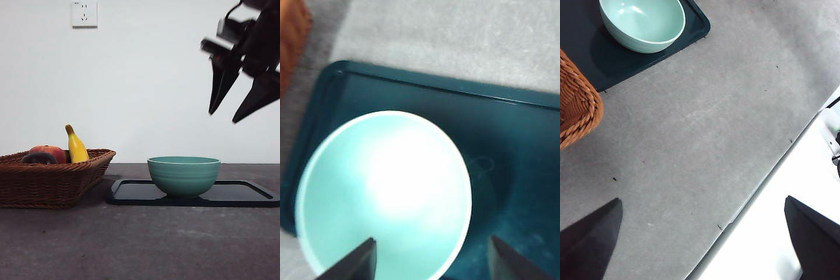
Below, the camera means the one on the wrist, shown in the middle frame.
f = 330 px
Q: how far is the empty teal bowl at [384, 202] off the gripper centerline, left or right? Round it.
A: Left 4 cm.
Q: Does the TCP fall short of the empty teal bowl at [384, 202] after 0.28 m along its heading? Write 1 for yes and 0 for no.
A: 0
